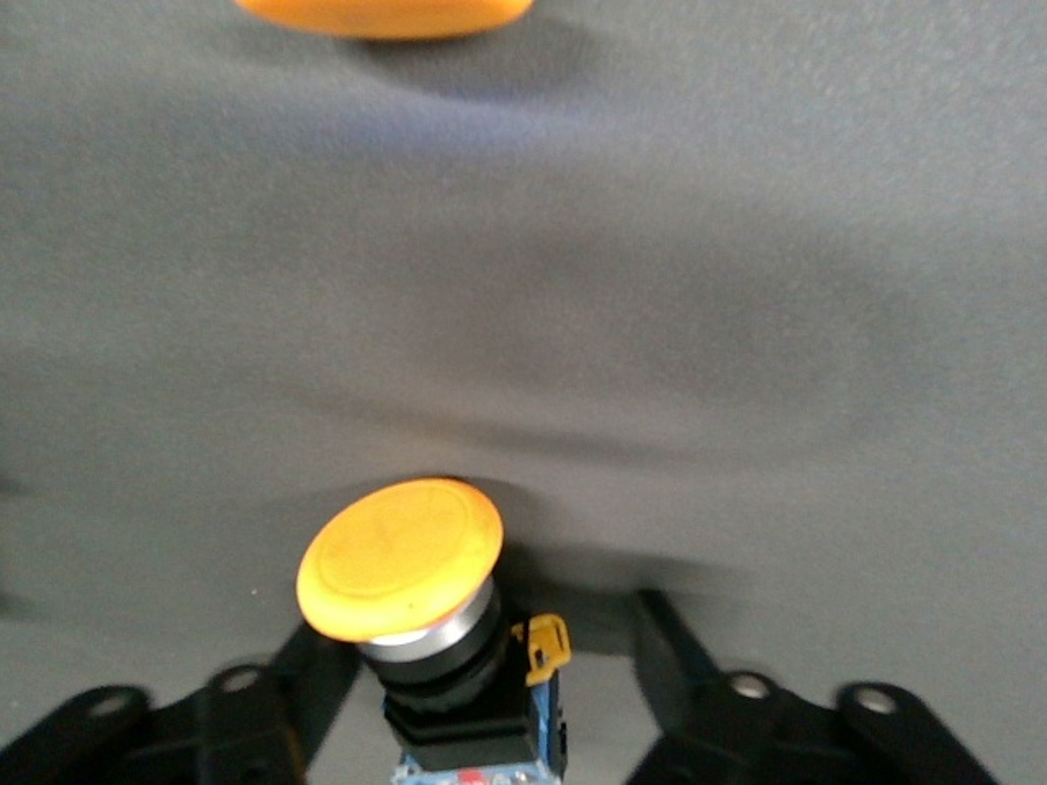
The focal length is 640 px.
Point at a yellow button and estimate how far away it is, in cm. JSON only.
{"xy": [409, 551], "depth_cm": 12.1}
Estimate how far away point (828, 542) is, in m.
0.141
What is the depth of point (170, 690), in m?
0.173
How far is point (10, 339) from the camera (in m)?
0.129
